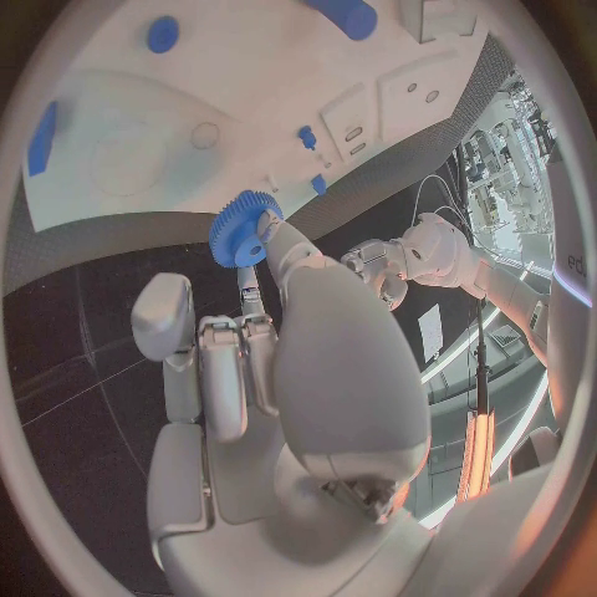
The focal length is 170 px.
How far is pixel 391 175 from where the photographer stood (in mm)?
354

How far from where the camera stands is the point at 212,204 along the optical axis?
0.611 feet

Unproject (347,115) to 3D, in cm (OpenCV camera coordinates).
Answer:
(5.7, -15.2, 13.0)

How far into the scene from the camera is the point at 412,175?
1.308ft

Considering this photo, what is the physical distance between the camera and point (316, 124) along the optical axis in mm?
139

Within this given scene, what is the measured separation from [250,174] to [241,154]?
3.5 centimetres

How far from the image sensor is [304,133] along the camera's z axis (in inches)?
5.55

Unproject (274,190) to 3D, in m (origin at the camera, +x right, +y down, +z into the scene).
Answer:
(-0.024, -0.108, 0.195)

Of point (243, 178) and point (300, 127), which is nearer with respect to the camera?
point (300, 127)

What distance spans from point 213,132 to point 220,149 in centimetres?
2.0

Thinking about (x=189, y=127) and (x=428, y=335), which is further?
(x=428, y=335)

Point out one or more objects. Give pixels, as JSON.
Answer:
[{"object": "board", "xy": [149, 161]}, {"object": "gear", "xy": [244, 229]}]

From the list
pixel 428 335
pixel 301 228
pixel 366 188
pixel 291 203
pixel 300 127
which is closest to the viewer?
pixel 300 127

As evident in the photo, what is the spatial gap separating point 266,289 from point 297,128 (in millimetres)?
824

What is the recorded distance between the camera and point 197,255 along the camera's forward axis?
0.676 meters

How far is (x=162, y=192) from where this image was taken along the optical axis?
4.72 inches

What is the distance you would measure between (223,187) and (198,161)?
5.2 centimetres

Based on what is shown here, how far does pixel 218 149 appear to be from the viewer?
0.118 meters
